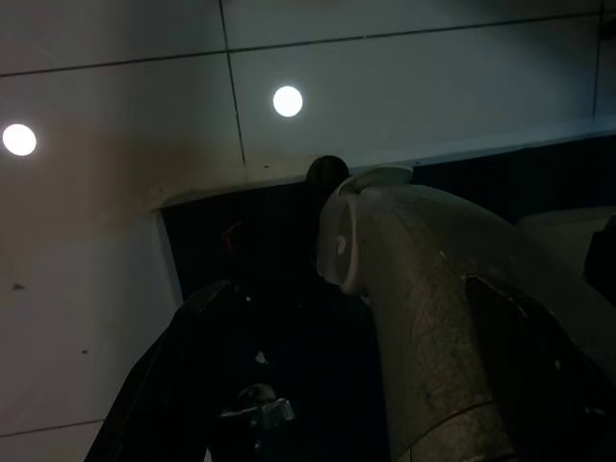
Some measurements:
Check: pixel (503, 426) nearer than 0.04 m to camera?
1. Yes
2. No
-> 2
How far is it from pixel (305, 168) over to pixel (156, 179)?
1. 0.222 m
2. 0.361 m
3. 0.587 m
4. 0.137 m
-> 1
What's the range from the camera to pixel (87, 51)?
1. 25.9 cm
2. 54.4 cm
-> 2
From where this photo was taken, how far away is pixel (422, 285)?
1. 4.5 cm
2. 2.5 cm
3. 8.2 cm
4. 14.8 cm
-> 4
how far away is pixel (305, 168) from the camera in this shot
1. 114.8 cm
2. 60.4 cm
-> 2
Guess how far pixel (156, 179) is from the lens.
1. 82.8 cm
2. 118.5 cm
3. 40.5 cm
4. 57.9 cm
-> 4
